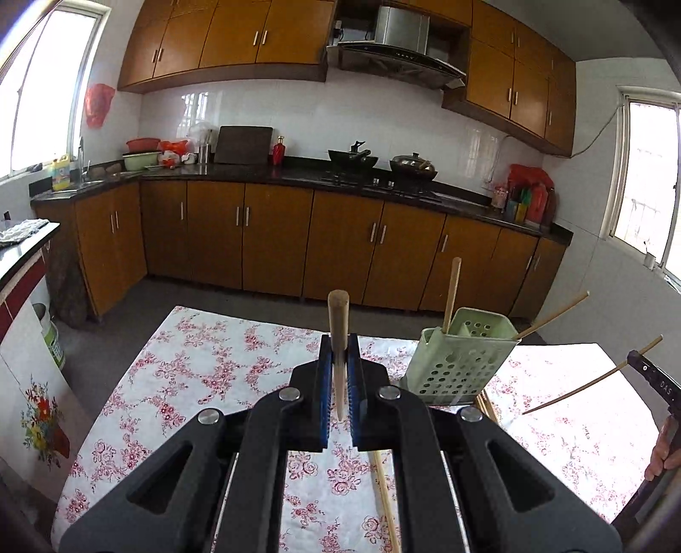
distance camera the wooden chopstick at pixel (339, 323)
No need to be exact. ~10 cm
The wooden chopstick at pixel (339, 323) from the pale green perforated utensil holder at pixel (458, 357), distance? No need to be exact. ~26 cm
I need to know if the pale green perforated utensil holder at pixel (458, 357) is closer than 70 cm to the camera. True or false? true
In this picture, how far from the camera is point (367, 115)? No need to be exact. ~161 cm
